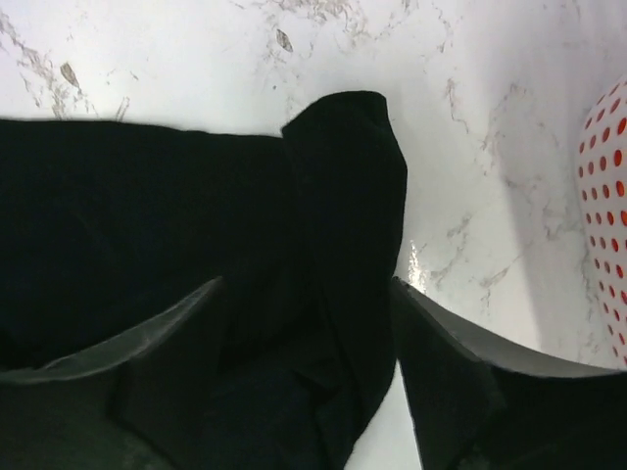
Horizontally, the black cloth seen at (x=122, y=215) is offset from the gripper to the left.
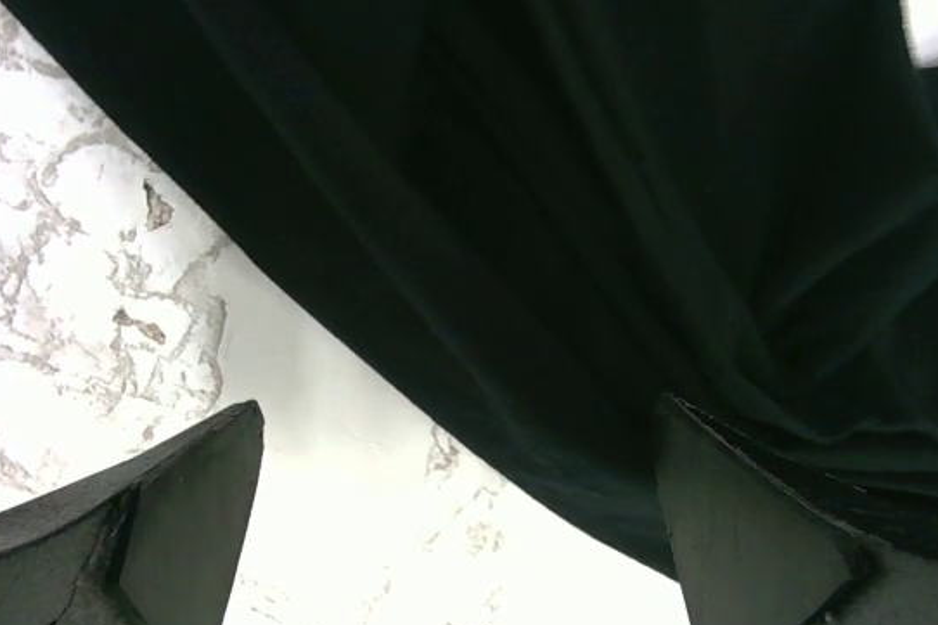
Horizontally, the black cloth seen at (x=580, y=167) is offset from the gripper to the right.
